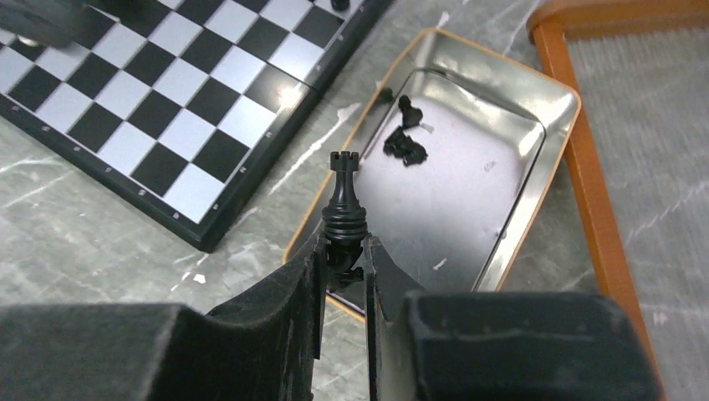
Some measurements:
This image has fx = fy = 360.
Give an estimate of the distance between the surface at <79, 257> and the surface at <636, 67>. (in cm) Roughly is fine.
It's about 45 cm.
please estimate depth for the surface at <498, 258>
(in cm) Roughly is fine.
It's roughly 24 cm from the lens.
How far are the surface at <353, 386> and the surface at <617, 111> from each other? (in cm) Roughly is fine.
Just about 28 cm.
